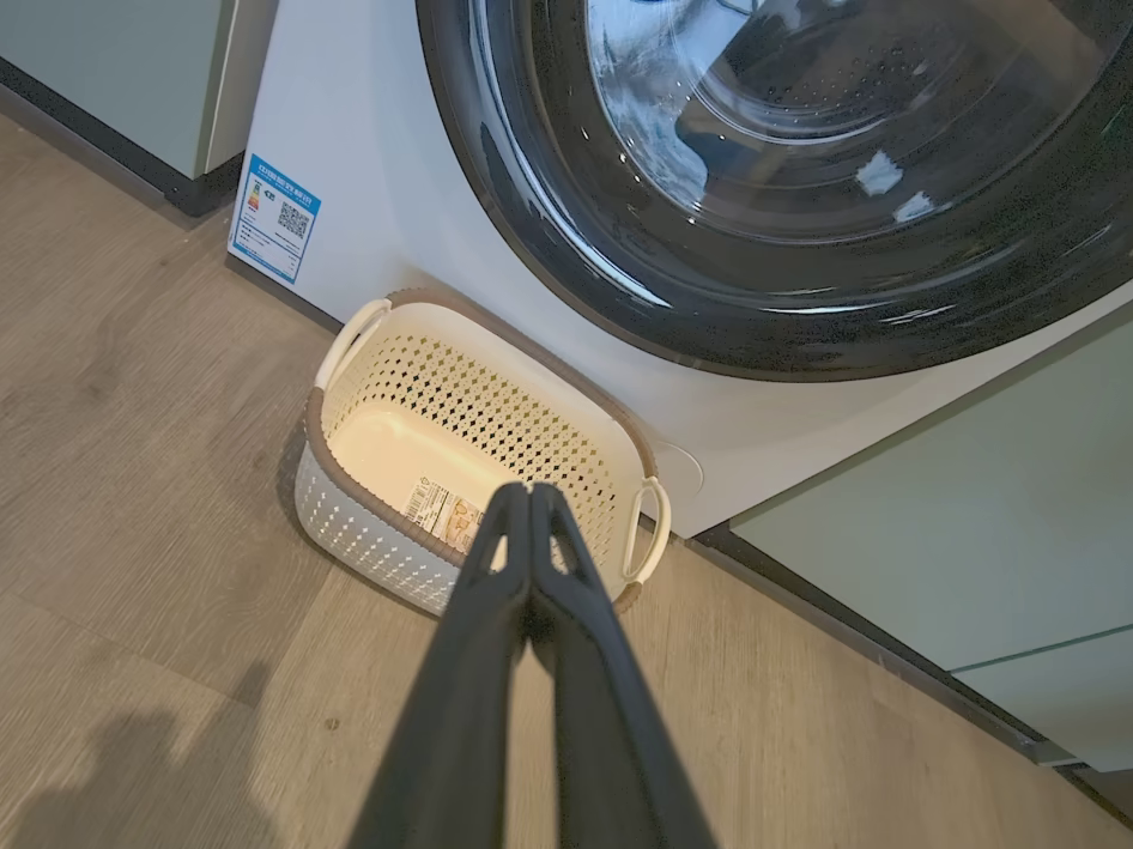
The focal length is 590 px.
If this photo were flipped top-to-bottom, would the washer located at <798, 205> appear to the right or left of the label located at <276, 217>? Right
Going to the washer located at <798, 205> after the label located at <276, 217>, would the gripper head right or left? Right
